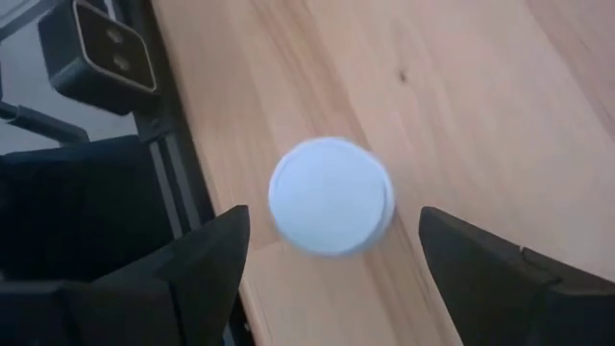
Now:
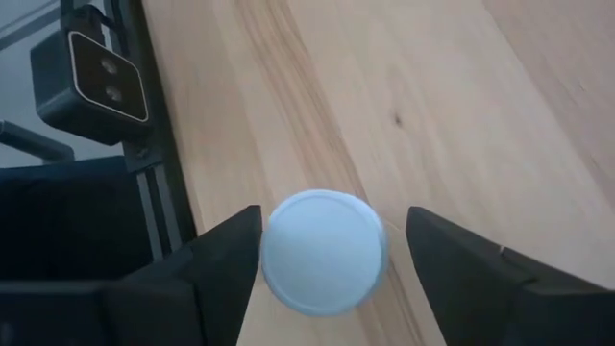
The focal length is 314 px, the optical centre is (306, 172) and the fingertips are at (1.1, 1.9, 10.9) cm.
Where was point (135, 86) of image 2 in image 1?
[140, 54]
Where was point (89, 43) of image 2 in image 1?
[93, 14]
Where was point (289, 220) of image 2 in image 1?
[295, 170]
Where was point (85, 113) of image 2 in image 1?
[95, 83]
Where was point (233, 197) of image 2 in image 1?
[242, 162]
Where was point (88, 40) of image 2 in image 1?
[92, 11]
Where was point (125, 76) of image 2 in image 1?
[130, 44]
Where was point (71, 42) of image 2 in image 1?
[76, 12]
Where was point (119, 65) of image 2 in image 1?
[124, 34]
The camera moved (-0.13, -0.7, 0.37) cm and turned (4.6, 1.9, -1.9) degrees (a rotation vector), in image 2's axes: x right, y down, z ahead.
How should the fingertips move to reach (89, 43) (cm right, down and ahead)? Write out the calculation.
Match in image 1: (93, 14)
Lens distortion: small
With the camera's turn undone = (93, 14) rotated by (-4.6, -1.9, 1.9) degrees = (91, 34)
Parallax in y = 34 - 43 = -9 px, too small to triangulate
Depth by eye ~ 15.7 cm
Right of the camera ~ -11.0 cm
Down from the camera ~ -6.5 cm
From the fingertips = (right, down, depth) - fingertips = (-11.0, -6.5, 15.7) - (1.1, 1.9, 10.9) = (-12.1, -8.4, 4.8) cm
Between the fingers? no
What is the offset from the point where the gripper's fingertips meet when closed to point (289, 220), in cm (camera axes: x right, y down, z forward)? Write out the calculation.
Match in image 1: (295, 170)
Lens distortion: small
With the camera's turn undone = (295, 170) rotated by (-4.6, -1.9, 1.9) degrees = (284, 195)
Parallax in y = 195 - 220 = -25 px
Pixels from centre = 195 - 172 = 23 px
Depth = (focal length * move down - pixels from centre * move ahead) / parallax = (314 * (-0.7) - 23 * 0.37) / (-25) = (-219.8 - 8.51) / (-25) = -228.31 / (-25) = 9.1 cm
Right of the camera = (x - centre x) * depth / focal length = (289 - 306) * 9.1 / 314 = -0.5 cm
Down from the camera = (y - centre y) * depth / focal length = (220 - 172) * 9.1 / 314 = 1.4 cm
From the fingertips = (right, down, depth) - fingertips = (-0.5, 1.4, 9.1) - (1.1, 1.9, 10.9) = (-1.6, -0.5, -1.8) cm
Between the fingers? maybe
